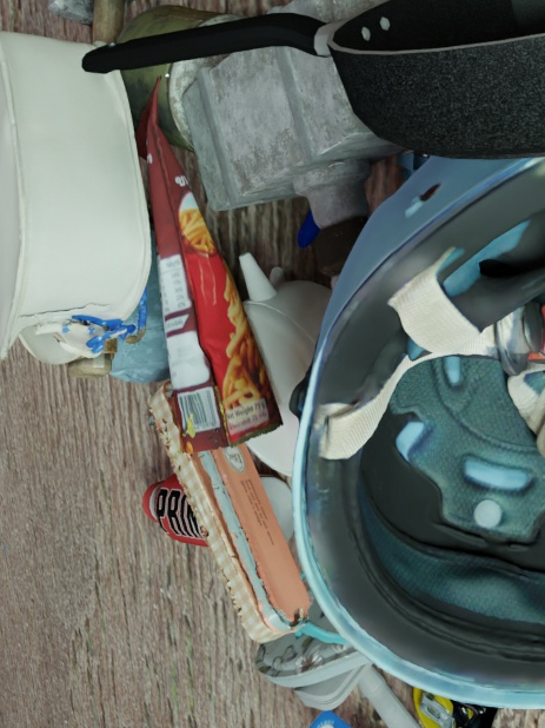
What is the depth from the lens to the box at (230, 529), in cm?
69.9
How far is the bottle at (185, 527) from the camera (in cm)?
88.1
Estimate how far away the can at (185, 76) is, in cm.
69.2
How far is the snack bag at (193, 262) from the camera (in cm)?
64.5
